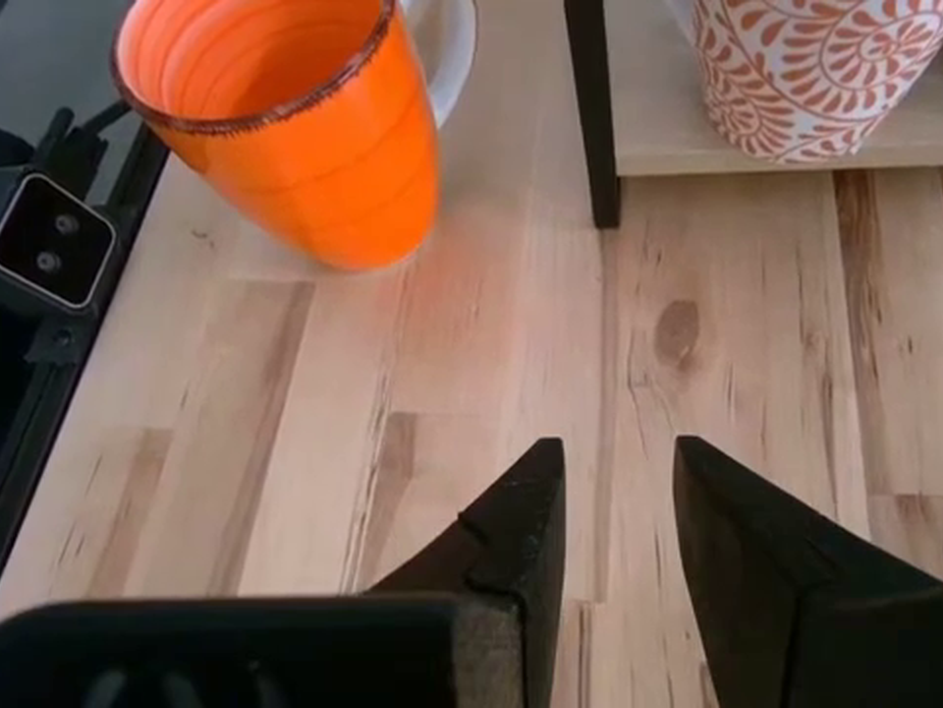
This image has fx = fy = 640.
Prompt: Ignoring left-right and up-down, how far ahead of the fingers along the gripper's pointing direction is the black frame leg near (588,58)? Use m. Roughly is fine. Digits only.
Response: 0.09

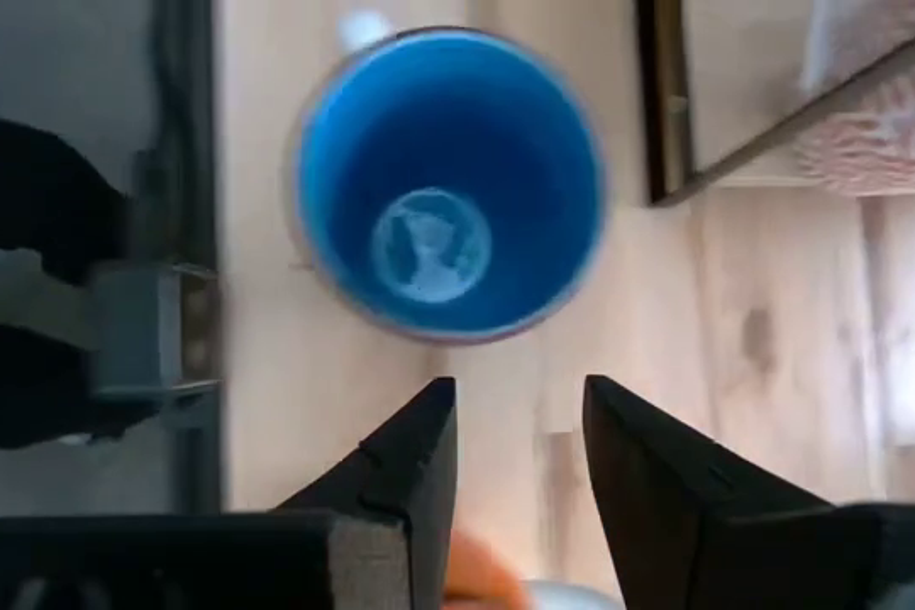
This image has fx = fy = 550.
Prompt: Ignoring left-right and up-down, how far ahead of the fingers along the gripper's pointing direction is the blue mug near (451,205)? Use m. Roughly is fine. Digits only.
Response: 0.15

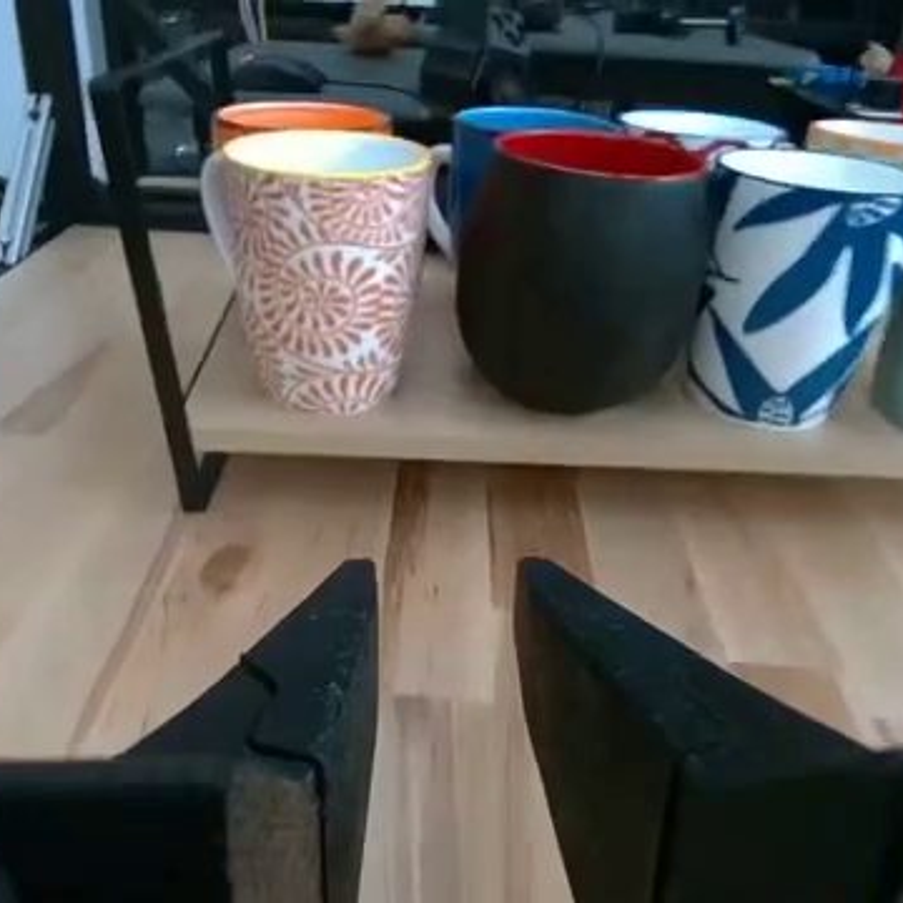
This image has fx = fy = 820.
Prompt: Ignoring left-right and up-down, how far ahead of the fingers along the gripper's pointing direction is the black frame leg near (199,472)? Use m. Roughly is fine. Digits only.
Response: 0.24

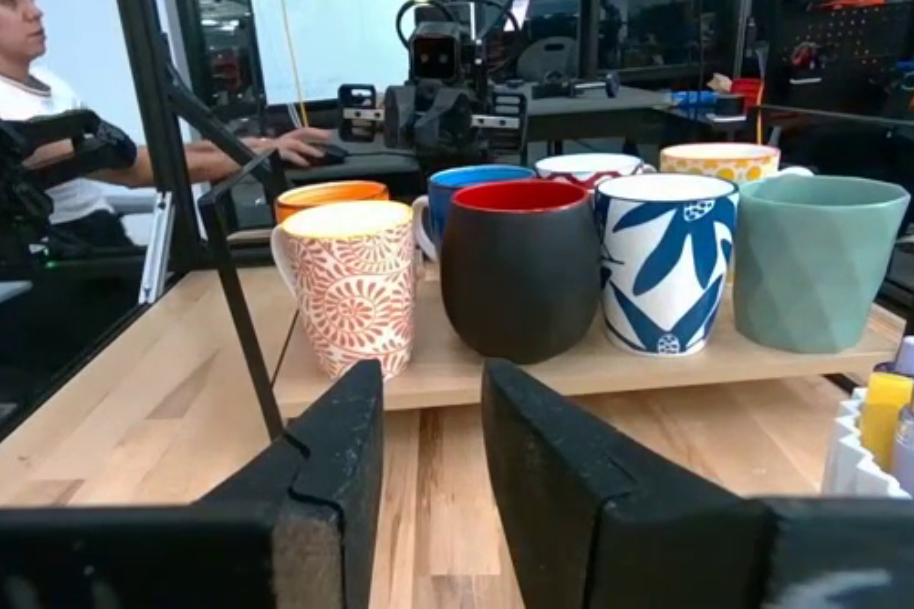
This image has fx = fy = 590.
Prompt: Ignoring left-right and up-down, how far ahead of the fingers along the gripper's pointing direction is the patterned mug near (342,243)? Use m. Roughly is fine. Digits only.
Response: 0.23

